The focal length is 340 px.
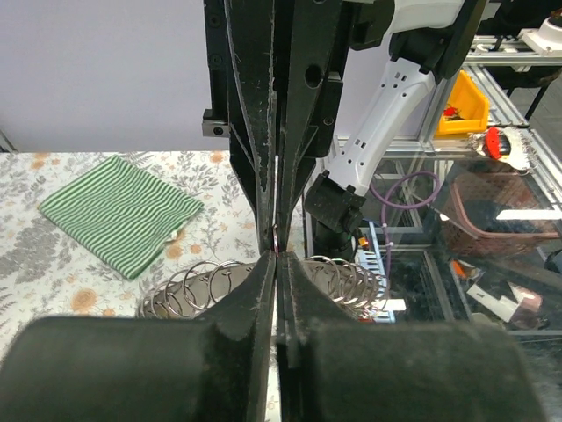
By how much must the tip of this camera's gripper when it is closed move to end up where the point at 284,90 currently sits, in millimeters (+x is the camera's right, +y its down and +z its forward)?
(5, -75, 4)

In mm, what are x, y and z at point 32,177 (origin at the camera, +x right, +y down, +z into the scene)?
(-550, -84, 741)

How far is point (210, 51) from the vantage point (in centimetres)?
16.7

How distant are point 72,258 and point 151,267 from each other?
14.9 cm

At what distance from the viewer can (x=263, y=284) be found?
105 mm

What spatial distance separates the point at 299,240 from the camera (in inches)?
24.98

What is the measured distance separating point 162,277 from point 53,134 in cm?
52.0

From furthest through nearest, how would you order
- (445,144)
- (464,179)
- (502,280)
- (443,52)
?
1. (445,144)
2. (464,179)
3. (502,280)
4. (443,52)

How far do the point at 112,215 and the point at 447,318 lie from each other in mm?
623

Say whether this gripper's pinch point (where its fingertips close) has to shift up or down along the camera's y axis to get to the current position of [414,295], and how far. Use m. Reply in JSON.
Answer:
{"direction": "down", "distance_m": 0.114}

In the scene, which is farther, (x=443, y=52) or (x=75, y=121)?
(x=75, y=121)

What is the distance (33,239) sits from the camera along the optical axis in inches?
24.88

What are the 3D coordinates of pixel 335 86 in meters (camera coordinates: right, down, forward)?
(0.028, -0.069, 0.182)

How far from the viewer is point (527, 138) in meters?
0.842

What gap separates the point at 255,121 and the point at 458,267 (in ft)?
1.857

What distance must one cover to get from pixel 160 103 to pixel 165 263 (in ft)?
1.251

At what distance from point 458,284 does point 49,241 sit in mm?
739

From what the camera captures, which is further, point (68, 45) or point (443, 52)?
point (68, 45)

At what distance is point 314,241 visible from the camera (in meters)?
0.611

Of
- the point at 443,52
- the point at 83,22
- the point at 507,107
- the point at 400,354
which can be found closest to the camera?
the point at 400,354

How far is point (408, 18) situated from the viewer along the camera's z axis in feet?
1.166

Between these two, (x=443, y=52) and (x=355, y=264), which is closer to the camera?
(x=443, y=52)

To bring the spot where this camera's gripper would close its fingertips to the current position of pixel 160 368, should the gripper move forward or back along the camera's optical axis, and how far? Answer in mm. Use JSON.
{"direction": "back", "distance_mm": 115}

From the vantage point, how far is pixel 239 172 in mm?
192

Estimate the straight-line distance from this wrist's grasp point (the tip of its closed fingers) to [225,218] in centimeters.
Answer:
53.0

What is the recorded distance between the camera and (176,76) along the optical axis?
28.28 inches

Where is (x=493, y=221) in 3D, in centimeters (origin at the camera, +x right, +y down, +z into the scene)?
(41.5, 1.3, 66.9)
